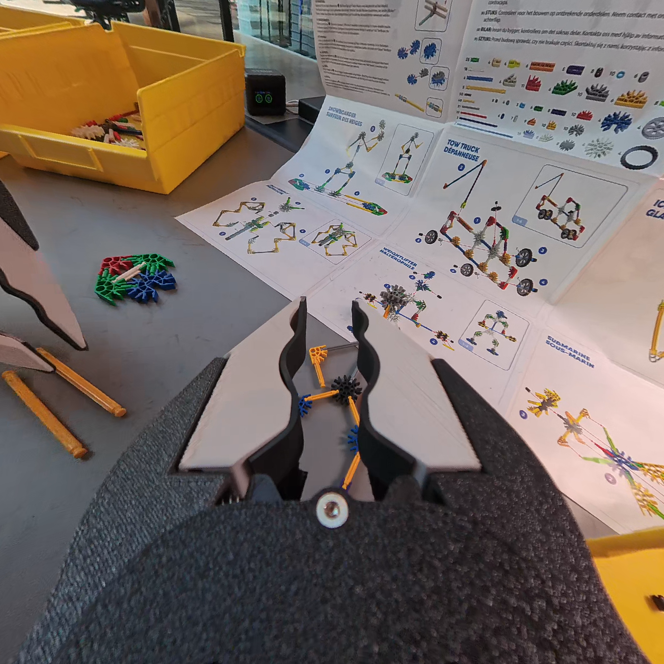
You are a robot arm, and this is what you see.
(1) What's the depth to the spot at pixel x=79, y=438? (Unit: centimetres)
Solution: 17.0 cm.
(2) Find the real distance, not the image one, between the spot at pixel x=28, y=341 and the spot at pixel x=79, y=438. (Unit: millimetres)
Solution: 97 mm.
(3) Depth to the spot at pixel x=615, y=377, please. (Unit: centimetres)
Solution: 24.0 cm.
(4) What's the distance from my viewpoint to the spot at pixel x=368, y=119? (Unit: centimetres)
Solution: 34.8 cm.
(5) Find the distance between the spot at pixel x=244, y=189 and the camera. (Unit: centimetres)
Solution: 36.6 cm.
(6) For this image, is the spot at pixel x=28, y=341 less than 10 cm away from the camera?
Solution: No.
